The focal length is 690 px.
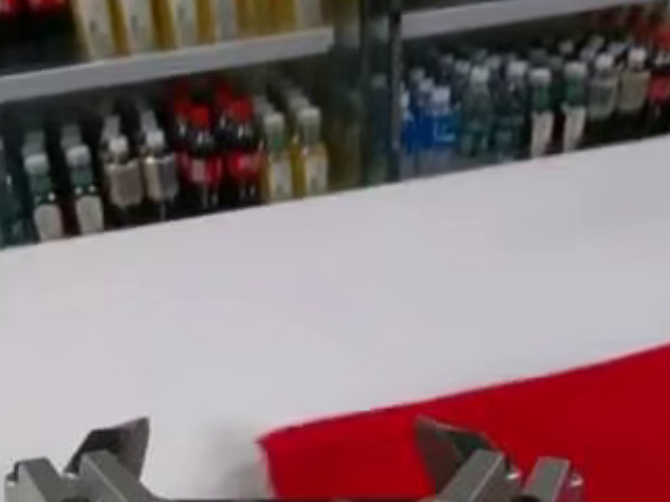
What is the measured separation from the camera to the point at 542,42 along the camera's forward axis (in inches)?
63.16

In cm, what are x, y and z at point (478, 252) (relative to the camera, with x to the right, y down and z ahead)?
(7.7, 0.1, 39.5)

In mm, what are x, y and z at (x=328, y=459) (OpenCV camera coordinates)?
(-3, 78, 256)

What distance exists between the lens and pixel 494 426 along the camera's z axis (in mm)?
278

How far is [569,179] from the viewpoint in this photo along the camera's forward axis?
1.539 ft

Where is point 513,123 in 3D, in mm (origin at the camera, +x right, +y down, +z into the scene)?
(346, -252, 1430)

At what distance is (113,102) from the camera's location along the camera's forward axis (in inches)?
52.94

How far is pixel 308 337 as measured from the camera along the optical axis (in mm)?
328

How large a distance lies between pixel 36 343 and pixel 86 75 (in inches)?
33.34

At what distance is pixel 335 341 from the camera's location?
0.326 meters

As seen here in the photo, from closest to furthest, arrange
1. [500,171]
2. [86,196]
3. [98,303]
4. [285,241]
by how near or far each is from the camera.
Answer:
[98,303]
[285,241]
[500,171]
[86,196]

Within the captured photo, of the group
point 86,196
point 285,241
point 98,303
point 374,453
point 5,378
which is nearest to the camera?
point 374,453

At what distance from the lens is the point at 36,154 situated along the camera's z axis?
1155 mm

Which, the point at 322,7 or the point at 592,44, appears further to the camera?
the point at 592,44

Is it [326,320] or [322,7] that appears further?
[322,7]

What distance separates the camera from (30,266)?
1.263 ft

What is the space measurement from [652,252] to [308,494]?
0.806 feet

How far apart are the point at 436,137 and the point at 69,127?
2.308 ft

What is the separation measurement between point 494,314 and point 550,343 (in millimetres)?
30

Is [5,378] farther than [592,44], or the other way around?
[592,44]

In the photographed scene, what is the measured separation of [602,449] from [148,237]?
272 millimetres

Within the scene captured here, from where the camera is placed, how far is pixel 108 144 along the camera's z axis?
1168 millimetres

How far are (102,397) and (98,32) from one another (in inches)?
36.77
